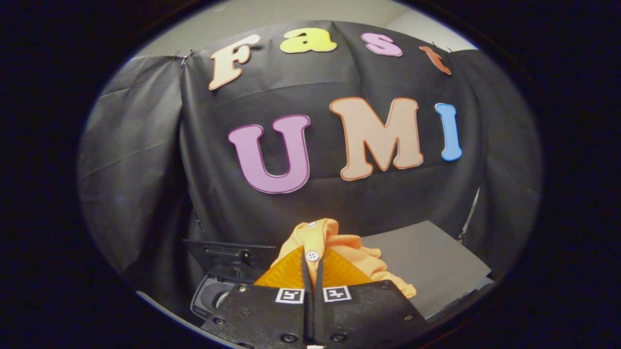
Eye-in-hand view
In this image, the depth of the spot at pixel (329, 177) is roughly 52 cm.
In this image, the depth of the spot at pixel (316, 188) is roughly 53 cm.
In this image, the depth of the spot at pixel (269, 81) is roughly 44 cm.
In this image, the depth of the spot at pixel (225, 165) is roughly 54 cm.
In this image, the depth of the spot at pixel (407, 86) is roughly 43 cm.
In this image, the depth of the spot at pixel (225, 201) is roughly 58 cm.
